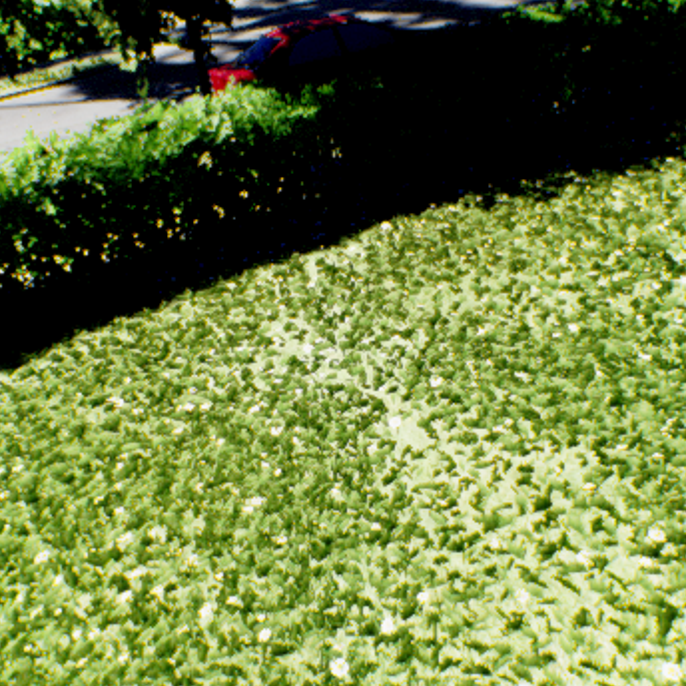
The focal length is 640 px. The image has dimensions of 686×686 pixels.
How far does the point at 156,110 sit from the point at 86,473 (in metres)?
5.17

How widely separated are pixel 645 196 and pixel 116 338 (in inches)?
246

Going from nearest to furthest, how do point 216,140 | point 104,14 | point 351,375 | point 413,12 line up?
point 351,375 → point 216,140 → point 104,14 → point 413,12

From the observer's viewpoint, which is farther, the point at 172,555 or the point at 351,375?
the point at 351,375

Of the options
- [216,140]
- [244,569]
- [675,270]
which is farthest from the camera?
[216,140]

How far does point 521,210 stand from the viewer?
7861 millimetres

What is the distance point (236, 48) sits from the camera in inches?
737

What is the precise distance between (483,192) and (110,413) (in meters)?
5.67

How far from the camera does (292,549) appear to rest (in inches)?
153

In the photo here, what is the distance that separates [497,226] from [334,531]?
4759 mm

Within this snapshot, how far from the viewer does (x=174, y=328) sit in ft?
22.5

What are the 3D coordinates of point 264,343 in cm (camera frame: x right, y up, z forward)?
(-77, -2, 614)

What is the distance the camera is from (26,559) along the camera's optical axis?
4.21m

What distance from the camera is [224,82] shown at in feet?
37.7

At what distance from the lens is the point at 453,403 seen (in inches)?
192

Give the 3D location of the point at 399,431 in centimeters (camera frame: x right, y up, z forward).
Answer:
(42, -66, 471)

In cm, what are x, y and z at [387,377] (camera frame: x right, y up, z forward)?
(37, -30, 528)

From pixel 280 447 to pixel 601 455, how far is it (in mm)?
2201

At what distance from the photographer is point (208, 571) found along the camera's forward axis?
392cm

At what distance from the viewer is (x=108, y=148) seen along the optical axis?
24.8 ft

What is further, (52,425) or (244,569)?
(52,425)

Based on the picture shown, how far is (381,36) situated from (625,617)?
11233mm

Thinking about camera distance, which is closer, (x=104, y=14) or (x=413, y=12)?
(x=104, y=14)
